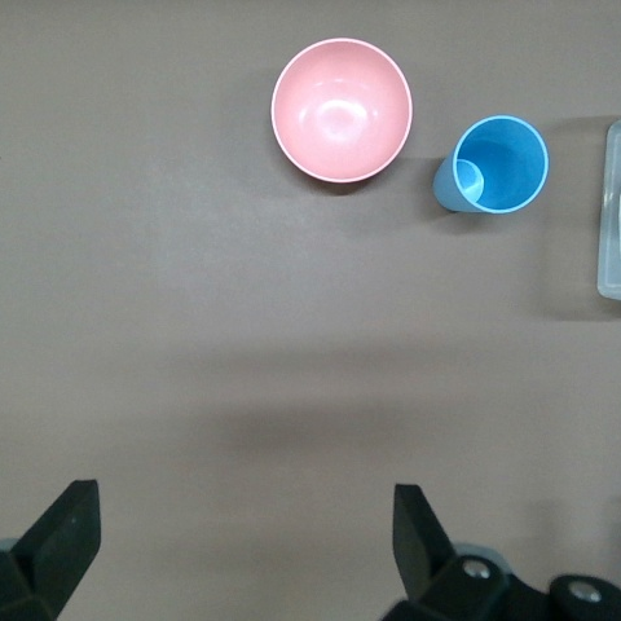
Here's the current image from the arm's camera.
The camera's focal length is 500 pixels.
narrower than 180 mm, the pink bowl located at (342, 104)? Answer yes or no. yes
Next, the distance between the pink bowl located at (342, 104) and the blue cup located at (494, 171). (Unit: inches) 6.7
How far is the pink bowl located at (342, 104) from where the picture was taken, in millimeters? 516
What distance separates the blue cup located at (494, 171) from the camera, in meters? 0.504
